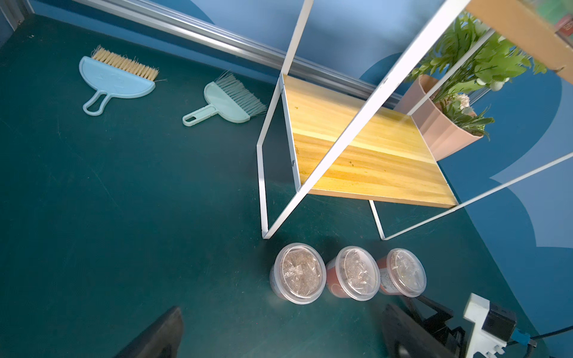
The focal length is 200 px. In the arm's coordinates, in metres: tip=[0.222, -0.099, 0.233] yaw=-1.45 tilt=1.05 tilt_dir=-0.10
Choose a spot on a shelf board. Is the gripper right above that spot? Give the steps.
Shelf board: at (386, 168)
Where the gripper would land: (224, 317)
Gap right in the picture ≈ 0.191 m
Gap up in the picture ≈ 0.175 m
Picture right, in the arm's axes = (cos(yaw), sin(yaw)) = (cos(-1.45), sin(-1.45)) = (0.121, -0.993)
Picture up, in the arm's axes = (-sin(yaw), cos(yaw)) = (0.993, 0.121)
Move = gap right × picture right + gap up × picture up = 0.191 × (0.121, -0.993) + 0.175 × (0.993, 0.121) = (0.197, -0.168) m
New position = tip + move = (0.222, -0.099) + (0.197, -0.168) = (0.419, -0.267) m
Length of the move = √(0.197² + (-0.168)²) = 0.259 m
Lined up (within 0.02 m)? 0.259 ≥ 0.02, so no
